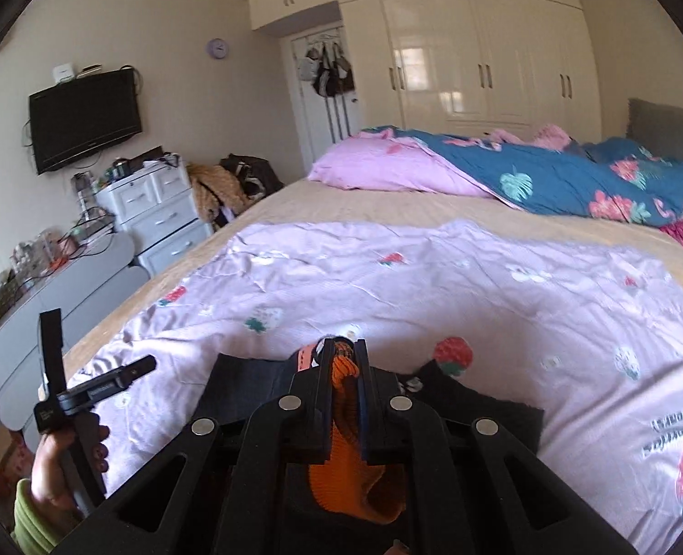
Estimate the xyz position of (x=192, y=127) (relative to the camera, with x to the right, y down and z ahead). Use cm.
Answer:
(-117.9, -118.9, 175.1)

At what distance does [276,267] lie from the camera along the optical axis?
612 millimetres

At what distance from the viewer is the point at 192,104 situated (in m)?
1.688

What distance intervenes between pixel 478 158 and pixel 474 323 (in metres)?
0.741

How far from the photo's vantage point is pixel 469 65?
1.698 metres

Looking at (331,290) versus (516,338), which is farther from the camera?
(331,290)

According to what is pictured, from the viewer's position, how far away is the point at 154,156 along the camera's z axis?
1303mm

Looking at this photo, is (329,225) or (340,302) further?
(329,225)

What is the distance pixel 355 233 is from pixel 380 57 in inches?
89.59

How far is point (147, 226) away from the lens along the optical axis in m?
1.255

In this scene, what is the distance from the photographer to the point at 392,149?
1.078 m

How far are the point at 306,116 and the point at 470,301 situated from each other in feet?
11.061

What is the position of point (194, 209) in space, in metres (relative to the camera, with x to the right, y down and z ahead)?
(-0.919, -0.425, 1.542)

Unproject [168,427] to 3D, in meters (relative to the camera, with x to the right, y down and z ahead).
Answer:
(-0.239, 0.206, 0.289)

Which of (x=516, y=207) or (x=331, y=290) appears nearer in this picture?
(x=331, y=290)

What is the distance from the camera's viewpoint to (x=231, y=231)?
92.9 cm

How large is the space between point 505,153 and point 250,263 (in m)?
0.900

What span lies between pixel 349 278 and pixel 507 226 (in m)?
0.484

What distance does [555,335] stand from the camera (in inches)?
12.70

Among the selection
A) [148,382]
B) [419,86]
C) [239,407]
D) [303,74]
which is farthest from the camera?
[303,74]

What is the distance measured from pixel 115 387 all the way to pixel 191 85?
2.411m

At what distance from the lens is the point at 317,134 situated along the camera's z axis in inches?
124.15

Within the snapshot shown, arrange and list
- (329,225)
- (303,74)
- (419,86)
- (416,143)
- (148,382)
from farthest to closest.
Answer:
(303,74), (419,86), (416,143), (329,225), (148,382)
